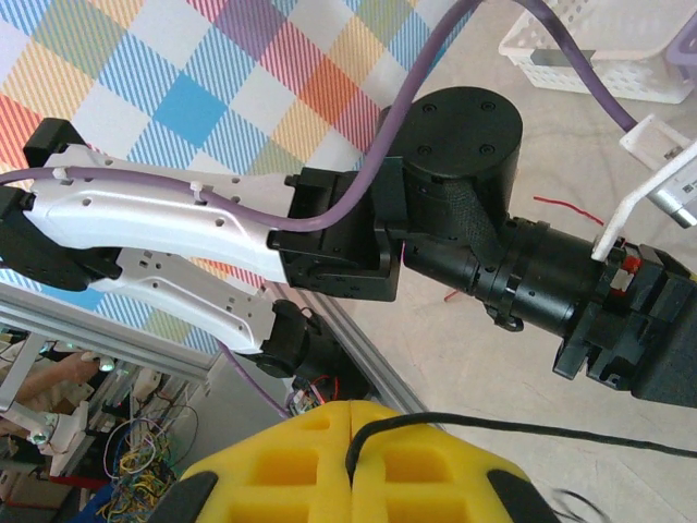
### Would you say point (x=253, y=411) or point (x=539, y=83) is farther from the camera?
point (x=253, y=411)

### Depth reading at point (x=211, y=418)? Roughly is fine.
about 31 inches

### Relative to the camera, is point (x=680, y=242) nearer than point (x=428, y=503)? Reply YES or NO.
NO

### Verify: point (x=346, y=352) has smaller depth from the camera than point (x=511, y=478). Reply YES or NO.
NO

